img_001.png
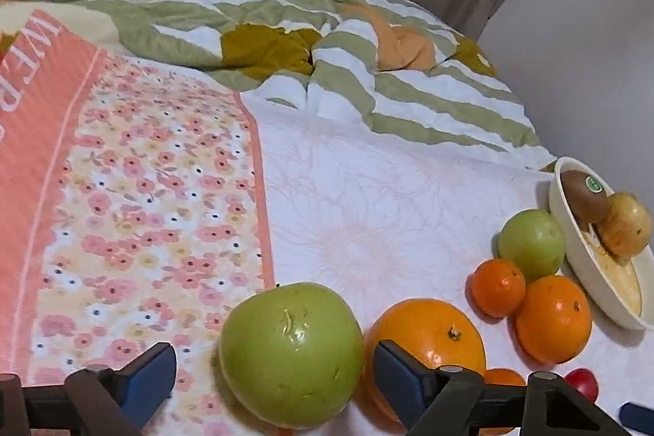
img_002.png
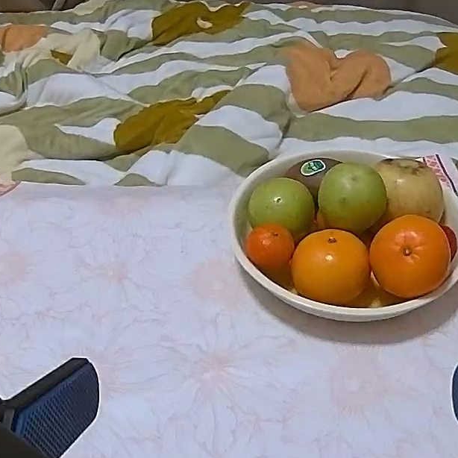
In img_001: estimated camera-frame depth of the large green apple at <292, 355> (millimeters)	144
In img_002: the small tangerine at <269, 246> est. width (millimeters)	38
